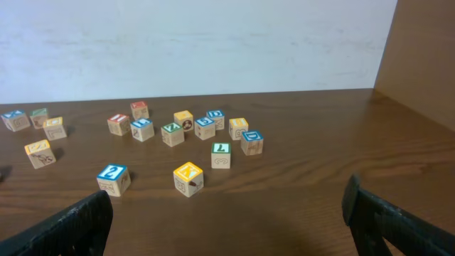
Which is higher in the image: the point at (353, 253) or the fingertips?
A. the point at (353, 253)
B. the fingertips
B
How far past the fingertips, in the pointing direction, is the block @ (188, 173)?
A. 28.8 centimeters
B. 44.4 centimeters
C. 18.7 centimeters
C
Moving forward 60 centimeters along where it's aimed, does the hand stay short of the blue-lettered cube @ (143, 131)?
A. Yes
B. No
B
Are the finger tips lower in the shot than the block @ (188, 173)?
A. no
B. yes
B
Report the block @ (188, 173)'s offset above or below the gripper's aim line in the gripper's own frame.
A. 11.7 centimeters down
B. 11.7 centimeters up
A
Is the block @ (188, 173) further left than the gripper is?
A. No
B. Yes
B
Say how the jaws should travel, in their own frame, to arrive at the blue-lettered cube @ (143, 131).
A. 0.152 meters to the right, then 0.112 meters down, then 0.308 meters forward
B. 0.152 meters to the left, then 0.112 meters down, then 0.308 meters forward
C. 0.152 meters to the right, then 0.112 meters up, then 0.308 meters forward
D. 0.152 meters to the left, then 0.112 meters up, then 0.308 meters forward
B
